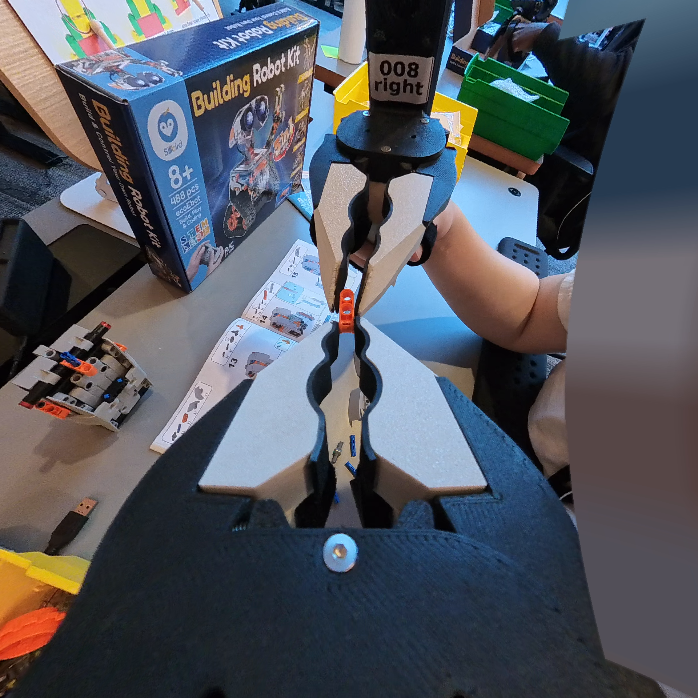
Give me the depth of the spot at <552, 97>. Somewhere near 82.8 cm.
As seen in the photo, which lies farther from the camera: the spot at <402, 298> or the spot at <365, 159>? The spot at <402, 298> is further.
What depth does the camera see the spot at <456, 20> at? 103.8 cm or so.
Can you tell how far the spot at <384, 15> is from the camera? 15.5 cm from the camera.
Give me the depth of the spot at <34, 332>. Estimated at 32.8 cm.
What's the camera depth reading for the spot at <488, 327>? Looks like 37.4 cm.
